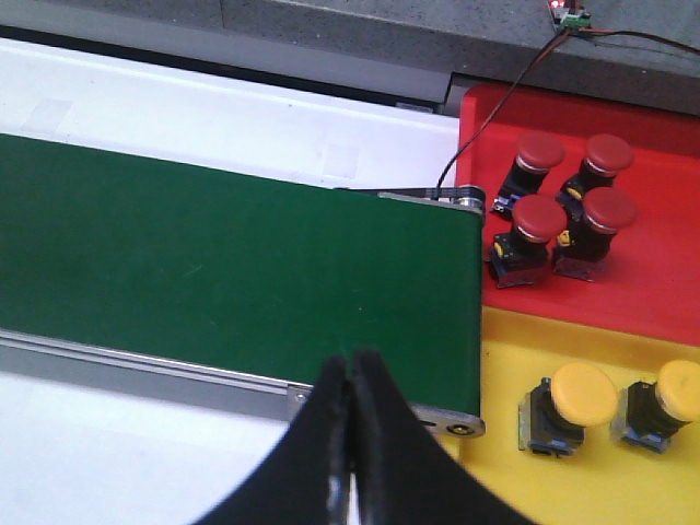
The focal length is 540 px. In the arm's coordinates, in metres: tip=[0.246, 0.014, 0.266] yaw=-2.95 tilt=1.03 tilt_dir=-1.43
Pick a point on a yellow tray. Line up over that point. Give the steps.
Yellow tray: at (514, 481)
Going straight down, the gripper lands: below the picture
Error right in the picture: about 0.118 m
Error up in the picture: about 0.051 m
Picture right, in the arm's axes = (cos(yaw), sin(yaw)) = (cos(-2.95), sin(-2.95)) = (-0.982, -0.190)
Picture up, in the arm's axes = (-sin(yaw), cos(yaw)) = (0.190, -0.982)
Move = error right * picture right + error up * picture up = 0.118 * (-0.982, -0.190) + 0.051 * (0.190, -0.982) = (-0.106, -0.073) m
New position = tip + move = (0.246, 0.014) + (-0.106, -0.073) = (0.140, -0.059) m
Length of the move = sqrt((-0.106)^2 + (-0.073)^2) = 0.129 m
Lined up to begin with (within 0.02 m)? 0.129 >= 0.02, so no
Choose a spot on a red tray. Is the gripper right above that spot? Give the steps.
Red tray: at (656, 301)
Going straight down, the gripper lands: below the picture
Error right in the picture: about 0.259 m
Error up in the picture: about 0.187 m
Picture right, in the arm's axes = (cos(yaw), sin(yaw)) = (cos(-2.95), sin(-2.95)) = (-0.982, -0.190)
Picture up, in the arm's axes = (-sin(yaw), cos(yaw)) = (0.190, -0.982)
Move = error right * picture right + error up * picture up = 0.259 * (-0.982, -0.190) + 0.187 * (0.190, -0.982) = (-0.219, -0.233) m
New position = tip + move = (0.246, 0.014) + (-0.219, -0.233) = (0.027, -0.219) m
Length of the move = sqrt((-0.219)^2 + (-0.233)^2) = 0.320 m
Lined up (within 0.02 m)? 0.320 >= 0.02, so no
